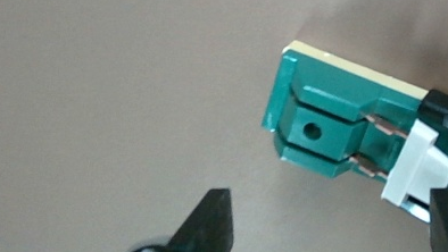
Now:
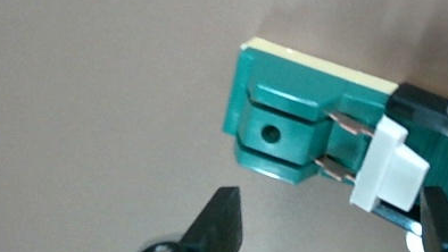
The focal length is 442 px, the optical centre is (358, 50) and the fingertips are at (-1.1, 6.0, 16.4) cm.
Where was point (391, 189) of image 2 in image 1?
[420, 186]
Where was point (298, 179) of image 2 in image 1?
[334, 174]
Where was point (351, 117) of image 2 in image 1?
[386, 119]
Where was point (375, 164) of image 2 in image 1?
[408, 163]
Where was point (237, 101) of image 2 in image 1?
[277, 99]
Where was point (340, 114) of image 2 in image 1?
[376, 115]
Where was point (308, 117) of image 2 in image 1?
[348, 117]
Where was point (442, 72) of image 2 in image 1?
out of view
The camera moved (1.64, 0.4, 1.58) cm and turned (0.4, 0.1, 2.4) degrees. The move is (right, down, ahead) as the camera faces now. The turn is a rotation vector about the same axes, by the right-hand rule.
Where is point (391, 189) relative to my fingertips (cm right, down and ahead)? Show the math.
Match in image 1: (420, 186)
Lens distortion: small
Without the rotation = (420, 186) rotated by (-0.4, -0.1, -2.4) degrees = (425, 187)
Shift in x = 425 − 391 = 34 px
Pixels from centre = 425 − 358 = 67 px
Depth = (focal length × move right − pixels from centre × move ahead) / shift = (442 × 1.64 − 67 × 1.58) / 34 = (724.88 − 105.86) / 34 = 619.02 / 34 = 18.2 cm
Right of the camera = (x − centre x) × depth / focal length = (391 − 358) × 18.2 / 442 = 1.4 cm
Down from the camera = (y − centre y) × depth / focal length = (189 − 50) × 18.2 / 442 = 5.7 cm
From the fingertips = (right, down, depth) − fingertips = (1.4, 5.7, 18.2) − (-1.1, 6.0, 16.4) = (2.5, -0.3, 1.8) cm
If I closed now, would that point be between the fingertips? no
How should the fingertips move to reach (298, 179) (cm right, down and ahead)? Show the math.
Match in image 1: (334, 174)
Lens distortion: small
Without the rotation = (334, 174) rotated by (-0.4, -0.1, -2.4) degrees = (338, 178)
Shift in x = 338 − 298 = 40 px
Pixels from centre = 338 − 358 = -20 px
Depth = (focal length × move right − pixels from centre × move ahead) / shift = (442 × 1.64 − (-20) × 1.58) / 40 = (724.88 − (-31.6)) / 40 = 756.48 / 40 = 18.9 cm
Right of the camera = (x − centre x) × depth / focal length = (298 − 358) × 18.9 / 442 = -2.6 cm
Down from the camera = (y − centre y) × depth / focal length = (179 − 50) × 18.9 / 442 = 5.5 cm
From the fingertips = (right, down, depth) − fingertips = (-2.6, 5.5, 18.9) − (-1.1, 6.0, 16.4) = (-1.5, -0.5, 2.5) cm
If I closed now, would that point be between the fingertips? no
